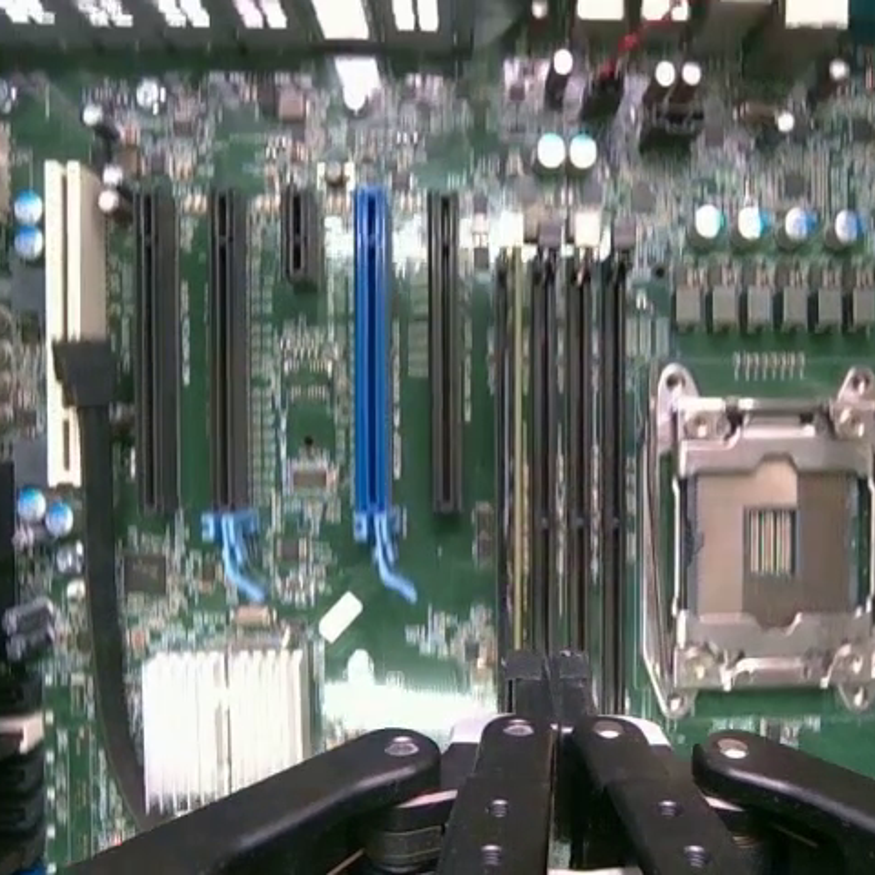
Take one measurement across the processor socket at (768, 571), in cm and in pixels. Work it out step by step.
Physical size ≈ 8.4 cm
Edge pixels: (763, 399), (772, 687)
Size in pixels = √((772 − 763)² + (687 − 399)²) = 288 px
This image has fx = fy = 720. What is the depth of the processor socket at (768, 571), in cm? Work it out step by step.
Distance from the camera = focal length × physical size ÷ size in pixels = 720 × 8.4 ÷ 288 = 21.0 cm
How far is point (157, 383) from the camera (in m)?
0.200
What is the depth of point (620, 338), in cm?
20.7
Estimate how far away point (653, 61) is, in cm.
20.8
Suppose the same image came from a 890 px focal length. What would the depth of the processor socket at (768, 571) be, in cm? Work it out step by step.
Distance from the camera = focal length × physical size ÷ size in pixels = 890 × 8.4 ÷ 288 = 26.0 cm
